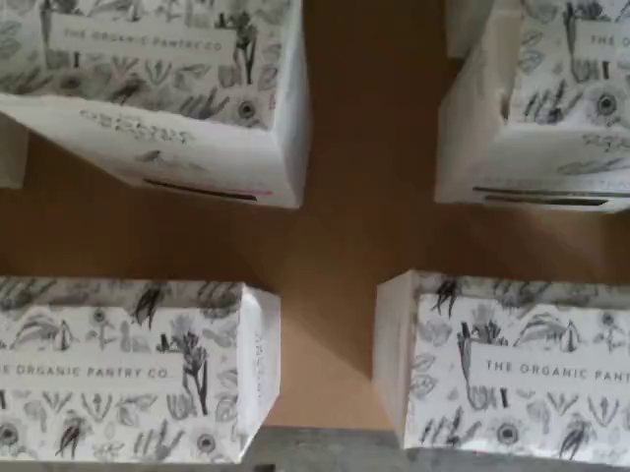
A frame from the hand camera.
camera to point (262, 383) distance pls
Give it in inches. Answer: 9.9 in.
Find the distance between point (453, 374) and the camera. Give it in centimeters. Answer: 20.9 cm.
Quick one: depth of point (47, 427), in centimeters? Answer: 21.2 cm.
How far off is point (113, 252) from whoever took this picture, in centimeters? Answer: 40.4 cm.
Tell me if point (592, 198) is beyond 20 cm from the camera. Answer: Yep.
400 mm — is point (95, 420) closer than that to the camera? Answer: Yep.
